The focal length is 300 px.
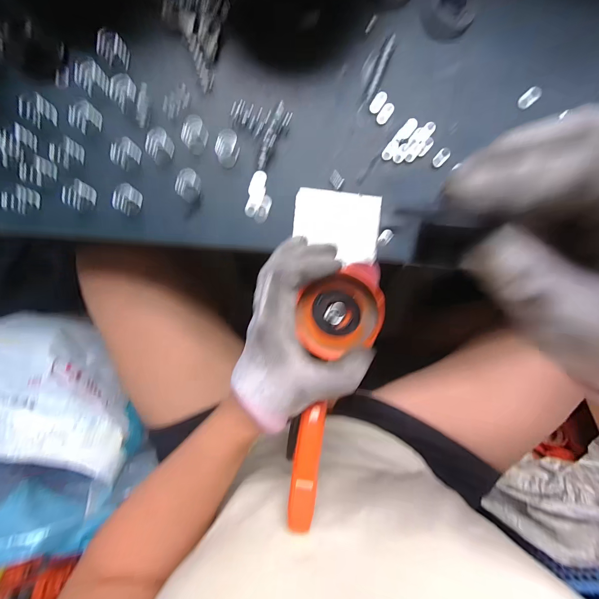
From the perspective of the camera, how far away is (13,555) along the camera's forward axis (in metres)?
0.261

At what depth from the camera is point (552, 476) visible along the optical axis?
0.478m

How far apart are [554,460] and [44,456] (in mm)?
712

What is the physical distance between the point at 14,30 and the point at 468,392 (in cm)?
57.6

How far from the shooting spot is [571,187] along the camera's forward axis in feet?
0.310

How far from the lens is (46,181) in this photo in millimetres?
260

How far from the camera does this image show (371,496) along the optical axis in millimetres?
255

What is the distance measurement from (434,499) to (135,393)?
0.333 meters

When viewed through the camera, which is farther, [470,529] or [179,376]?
[179,376]

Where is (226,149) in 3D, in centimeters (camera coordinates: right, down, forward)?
(-6.2, -12.7, 25.4)

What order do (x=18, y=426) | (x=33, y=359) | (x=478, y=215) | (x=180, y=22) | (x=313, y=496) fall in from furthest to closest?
1. (x=33, y=359)
2. (x=18, y=426)
3. (x=180, y=22)
4. (x=313, y=496)
5. (x=478, y=215)

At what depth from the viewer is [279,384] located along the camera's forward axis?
0.215 metres

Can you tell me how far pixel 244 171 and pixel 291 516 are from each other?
0.278 metres

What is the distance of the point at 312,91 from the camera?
0.270 m

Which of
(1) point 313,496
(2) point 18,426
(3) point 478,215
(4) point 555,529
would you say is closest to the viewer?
(3) point 478,215

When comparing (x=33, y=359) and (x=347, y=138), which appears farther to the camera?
(x=33, y=359)

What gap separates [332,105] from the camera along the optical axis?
0.271 metres

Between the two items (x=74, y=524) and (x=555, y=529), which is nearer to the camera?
(x=74, y=524)

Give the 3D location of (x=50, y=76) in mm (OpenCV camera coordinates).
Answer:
(-216, -194, 261)

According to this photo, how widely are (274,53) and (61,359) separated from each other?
394mm

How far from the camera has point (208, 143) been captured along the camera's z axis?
267mm

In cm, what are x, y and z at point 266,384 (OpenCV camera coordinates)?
(-2.4, 6.1, 21.6)

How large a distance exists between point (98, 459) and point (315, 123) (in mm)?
388
